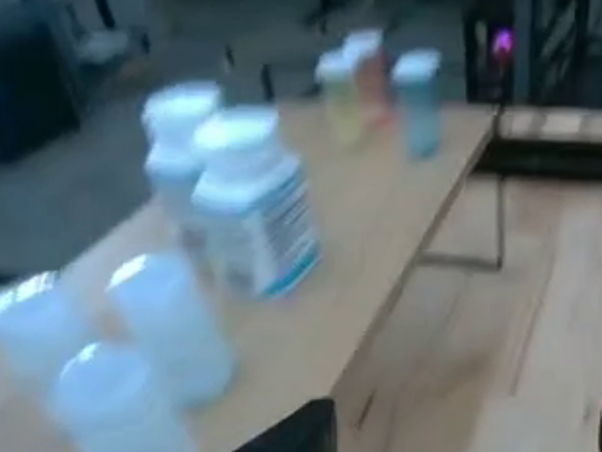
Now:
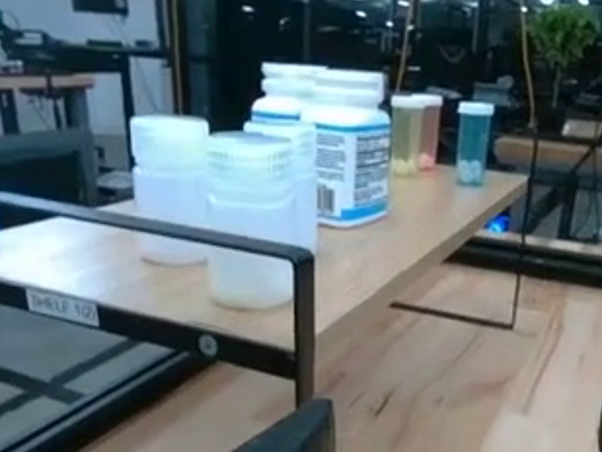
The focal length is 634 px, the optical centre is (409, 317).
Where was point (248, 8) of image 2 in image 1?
out of view
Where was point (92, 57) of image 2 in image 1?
out of view
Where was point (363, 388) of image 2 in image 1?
[349, 394]
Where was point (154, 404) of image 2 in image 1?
hidden
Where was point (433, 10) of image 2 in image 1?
out of view
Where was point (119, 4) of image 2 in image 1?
out of view
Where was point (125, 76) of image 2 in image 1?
out of view
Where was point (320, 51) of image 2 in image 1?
out of view
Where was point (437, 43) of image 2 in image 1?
out of view
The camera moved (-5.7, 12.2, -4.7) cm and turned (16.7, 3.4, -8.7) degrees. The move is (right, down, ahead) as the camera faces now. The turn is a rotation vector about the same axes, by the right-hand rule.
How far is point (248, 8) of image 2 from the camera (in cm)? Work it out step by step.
Same point in image 1: out of view, so can't triangulate
Depth ≈ 402.7 cm
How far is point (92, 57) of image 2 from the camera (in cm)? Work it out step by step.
Same point in image 1: out of view, so can't triangulate
Depth ≈ 341.3 cm
